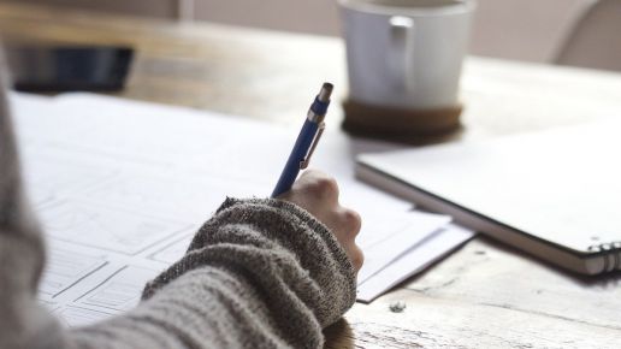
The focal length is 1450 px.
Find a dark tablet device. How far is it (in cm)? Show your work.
Position in the image: (69, 67)
Endpoints: (10, 67), (129, 67)
Apparent span = 129 − 10 = 119 px
Actual span ≈ 12.4 cm
Distance from the camera = focal length × actual span ÷ apparent span = 1450 × 12.4 ÷ 119 = 151.1 cm
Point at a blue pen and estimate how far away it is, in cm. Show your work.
Position in the image: (305, 141)
Endpoints: (274, 196), (331, 84)
Apparent span = √((331 − 274)² + (196 − 84)²) = 126 px
Actual span ≈ 8.3 cm
Distance from the camera = focal length × actual span ÷ apparent span = 1450 × 8.3 ÷ 126 = 95.5 cm
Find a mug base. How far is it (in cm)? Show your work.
Position in the image: (400, 122)
Endpoints: (343, 120), (460, 124)
Apparent span = √((460 − 343)² + (124 − 120)²) = 117 px
Actual span ≈ 10.7 cm
Distance from the camera = focal length × actual span ÷ apparent span = 1450 × 10.7 ÷ 117 = 132.6 cm
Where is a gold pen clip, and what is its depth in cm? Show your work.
Position in the image: (312, 147)
Endpoints: (301, 169), (324, 123)
Apparent span = √((324 − 301)² + (169 − 123)²) = 51 px
Actual span ≈ 3.4 cm
Distance from the camera = focal length × actual span ÷ apparent span = 1450 × 3.4 ÷ 51 = 96.7 cm
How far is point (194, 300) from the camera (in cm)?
80.7
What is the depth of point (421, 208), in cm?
110.9
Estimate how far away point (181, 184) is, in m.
1.15
